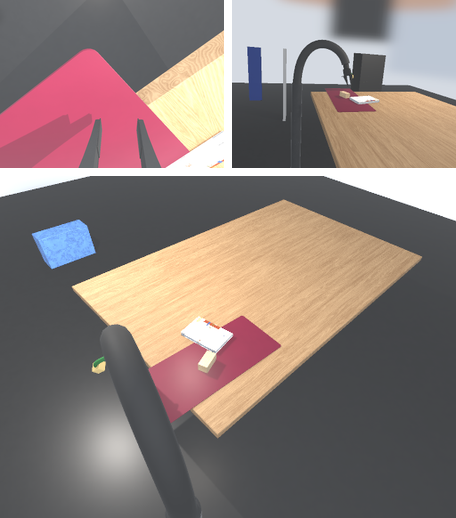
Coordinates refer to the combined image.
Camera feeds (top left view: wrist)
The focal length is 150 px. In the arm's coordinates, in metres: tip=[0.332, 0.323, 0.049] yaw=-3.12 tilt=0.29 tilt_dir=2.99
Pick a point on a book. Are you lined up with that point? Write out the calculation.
Book: at (209, 152)
Going straight down, the gripper lands at: (109, 95)
Error right in the picture ≈ 0.171 m
Error up in the picture ≈ -0.186 m
Picture right, in the arm's axes = (cos(yaw), sin(yaw)) = (cos(-3.12), sin(-3.12)) = (-1.000, -0.022)
Picture up, in the arm's axes = (-sin(yaw), cos(yaw)) = (0.022, -1.000)
Move = error right × picture right + error up × picture up = 0.171 × (-1.000, -0.022) + (-0.186) × (0.022, -1.000) = (-0.175, 0.182) m
Goal = tip + move = (0.332, 0.323) + (-0.175, 0.182) = (0.157, 0.505) m
Length of the move = √((-0.175)² + 0.182²) = 0.252 m
Lined up (within 0.02 m)? 0.252 ≥ 0.02, so no
